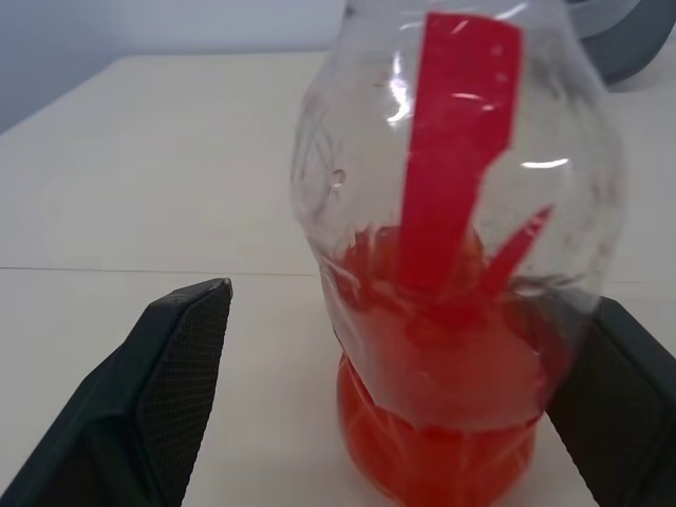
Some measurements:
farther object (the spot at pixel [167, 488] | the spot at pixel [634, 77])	The spot at pixel [634, 77]
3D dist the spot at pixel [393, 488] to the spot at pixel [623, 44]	36cm
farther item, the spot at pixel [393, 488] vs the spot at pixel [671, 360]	The spot at pixel [393, 488]
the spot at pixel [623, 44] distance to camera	31cm
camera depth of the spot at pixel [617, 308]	8cm
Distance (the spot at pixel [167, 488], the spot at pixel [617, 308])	8cm
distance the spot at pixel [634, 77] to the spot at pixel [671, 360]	39cm
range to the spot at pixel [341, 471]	13cm
